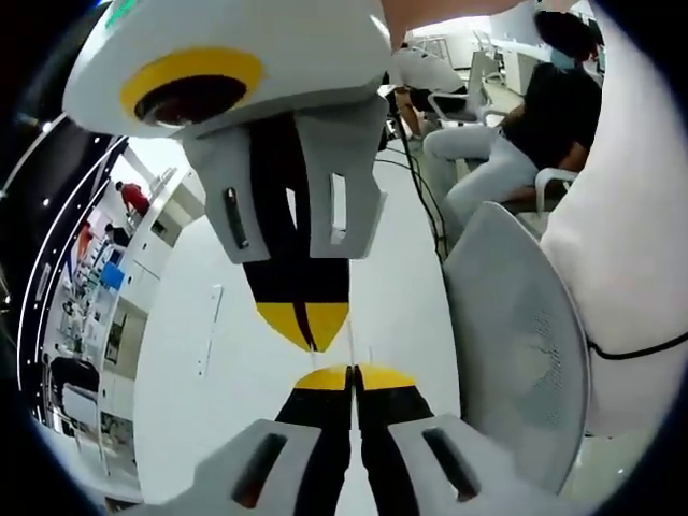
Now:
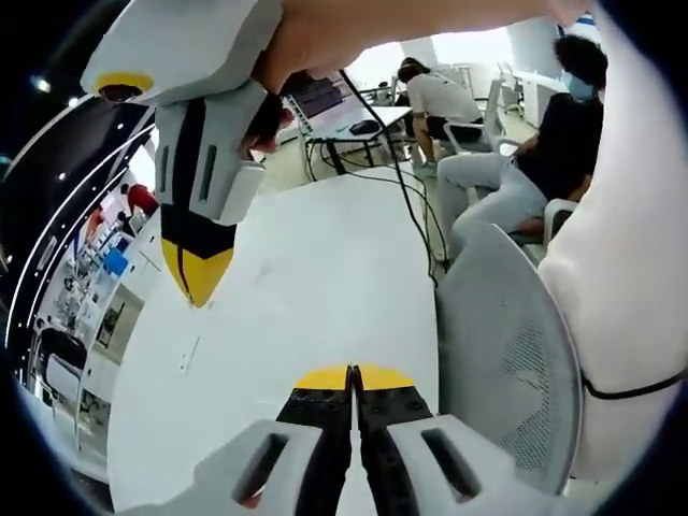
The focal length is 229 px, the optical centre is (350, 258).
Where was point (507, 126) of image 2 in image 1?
[493, 96]
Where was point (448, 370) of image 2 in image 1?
[462, 342]
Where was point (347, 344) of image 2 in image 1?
[360, 328]
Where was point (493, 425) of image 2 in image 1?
[510, 390]
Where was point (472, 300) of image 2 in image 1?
[480, 275]
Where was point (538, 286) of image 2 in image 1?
[541, 262]
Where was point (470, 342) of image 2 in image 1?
[481, 315]
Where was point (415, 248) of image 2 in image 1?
[417, 227]
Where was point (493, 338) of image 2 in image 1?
[503, 310]
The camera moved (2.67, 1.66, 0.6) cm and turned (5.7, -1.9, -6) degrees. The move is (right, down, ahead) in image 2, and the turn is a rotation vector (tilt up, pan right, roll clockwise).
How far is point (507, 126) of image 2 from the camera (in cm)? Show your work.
In image 1: (493, 96)
Lens distortion: too large to triangulate
Depth by eye ≈ 218.7 cm
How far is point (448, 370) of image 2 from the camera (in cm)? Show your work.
In image 1: (462, 342)
Lens distortion: too large to triangulate
Depth by eye ≈ 29.3 cm
